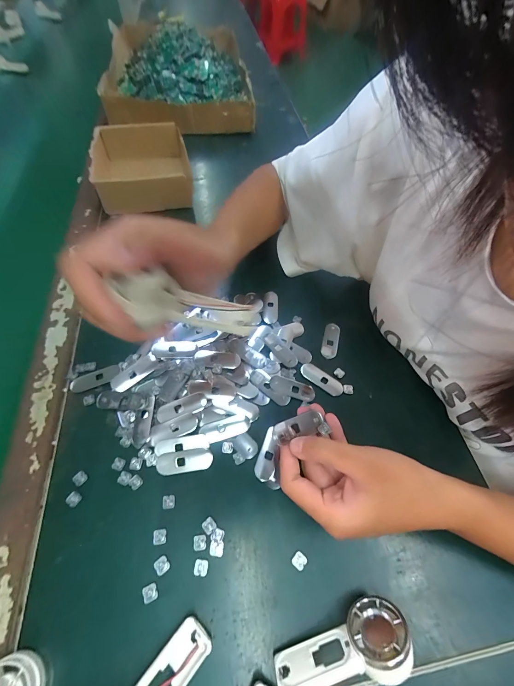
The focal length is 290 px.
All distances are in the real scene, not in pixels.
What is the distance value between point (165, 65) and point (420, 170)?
1.965ft

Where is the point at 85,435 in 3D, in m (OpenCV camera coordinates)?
(-0.164, 0.089, 0.274)

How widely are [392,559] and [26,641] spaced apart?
10.97 inches

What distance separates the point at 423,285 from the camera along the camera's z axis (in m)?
0.248

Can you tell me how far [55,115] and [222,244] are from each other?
3.566 feet

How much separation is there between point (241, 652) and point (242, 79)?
38.65 inches

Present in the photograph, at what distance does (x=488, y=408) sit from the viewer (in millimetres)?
231

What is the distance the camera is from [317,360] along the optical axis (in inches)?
13.12

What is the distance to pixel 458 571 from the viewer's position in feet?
0.776

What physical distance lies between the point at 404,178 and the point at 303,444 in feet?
0.753

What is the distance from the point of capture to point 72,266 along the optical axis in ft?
0.484

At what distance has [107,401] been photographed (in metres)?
0.289

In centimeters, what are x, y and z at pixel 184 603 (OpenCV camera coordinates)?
(-5.4, 19.4, 21.3)

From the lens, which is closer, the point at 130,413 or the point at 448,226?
the point at 448,226

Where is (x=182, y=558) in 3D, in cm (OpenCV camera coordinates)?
(-5.9, 17.2, 22.7)

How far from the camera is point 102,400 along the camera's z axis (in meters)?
0.290

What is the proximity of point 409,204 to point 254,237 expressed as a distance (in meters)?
0.154

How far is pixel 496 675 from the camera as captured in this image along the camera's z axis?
0.672 feet

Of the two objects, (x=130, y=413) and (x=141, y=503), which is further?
(x=130, y=413)

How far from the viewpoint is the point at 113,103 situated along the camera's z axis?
0.524 metres

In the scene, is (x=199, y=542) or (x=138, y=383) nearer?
(x=199, y=542)
